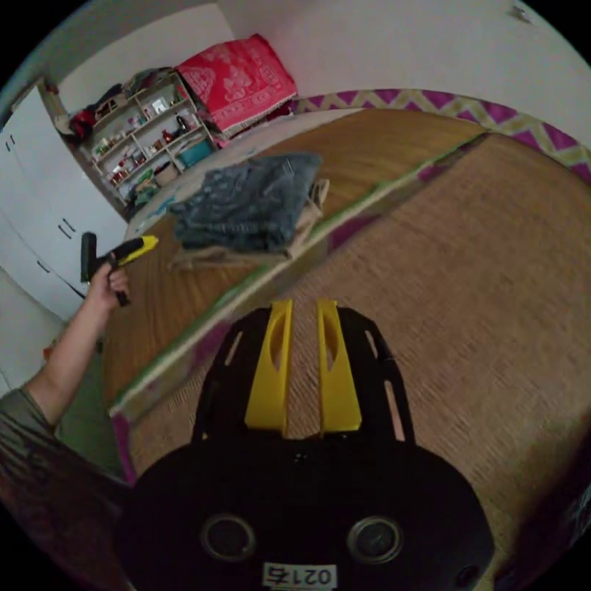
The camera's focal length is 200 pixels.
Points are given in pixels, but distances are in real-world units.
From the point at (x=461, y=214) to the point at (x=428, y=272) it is 19 centimeters.
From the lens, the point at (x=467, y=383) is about 18 centimeters away.
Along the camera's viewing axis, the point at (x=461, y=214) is 33 centimeters out.
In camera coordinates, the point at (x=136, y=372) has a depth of 37 centimeters.
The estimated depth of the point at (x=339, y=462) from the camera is 4 centimeters.
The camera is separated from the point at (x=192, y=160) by 188 centimeters.
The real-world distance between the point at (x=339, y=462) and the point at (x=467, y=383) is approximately 25 centimeters.
